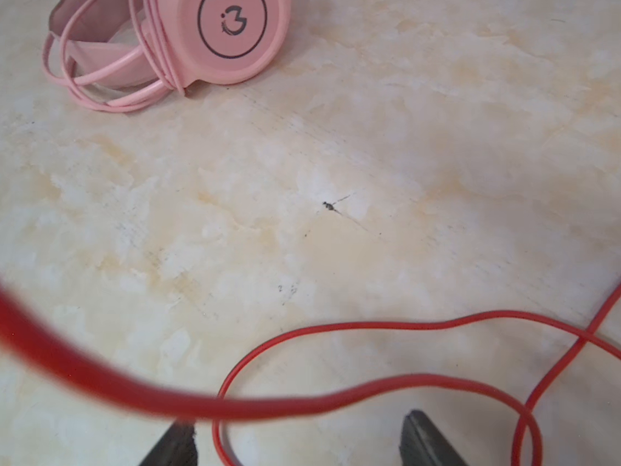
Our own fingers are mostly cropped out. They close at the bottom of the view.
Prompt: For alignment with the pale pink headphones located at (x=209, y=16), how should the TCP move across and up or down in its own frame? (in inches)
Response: left by 2.2, then up by 3.6

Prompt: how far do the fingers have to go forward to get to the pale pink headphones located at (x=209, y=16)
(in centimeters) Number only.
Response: 22.4

